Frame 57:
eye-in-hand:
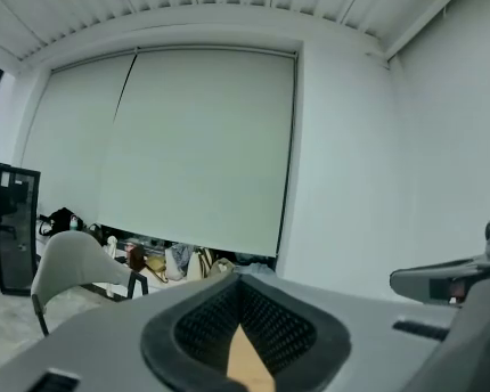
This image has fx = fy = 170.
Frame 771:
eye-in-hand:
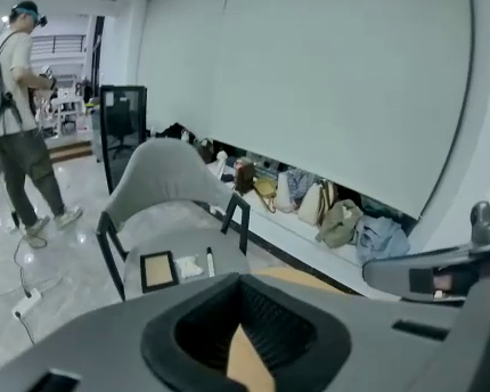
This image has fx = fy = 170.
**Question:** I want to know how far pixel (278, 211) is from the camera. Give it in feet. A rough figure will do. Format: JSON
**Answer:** {"answer_ft": 4}

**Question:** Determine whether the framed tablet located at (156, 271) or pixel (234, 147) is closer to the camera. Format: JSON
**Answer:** {"answer": "framed tablet located at (156, 271)"}

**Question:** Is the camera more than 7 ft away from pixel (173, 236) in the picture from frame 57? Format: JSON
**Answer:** {"answer": false}

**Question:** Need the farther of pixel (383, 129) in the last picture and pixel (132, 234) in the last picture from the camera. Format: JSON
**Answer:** {"answer": "pixel (132, 234) in the last picture"}

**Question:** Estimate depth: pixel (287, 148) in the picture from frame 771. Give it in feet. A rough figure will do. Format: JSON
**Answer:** {"answer_ft": 4}

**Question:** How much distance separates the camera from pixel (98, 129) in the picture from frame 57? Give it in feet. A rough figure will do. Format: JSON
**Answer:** {"answer_ft": 5}

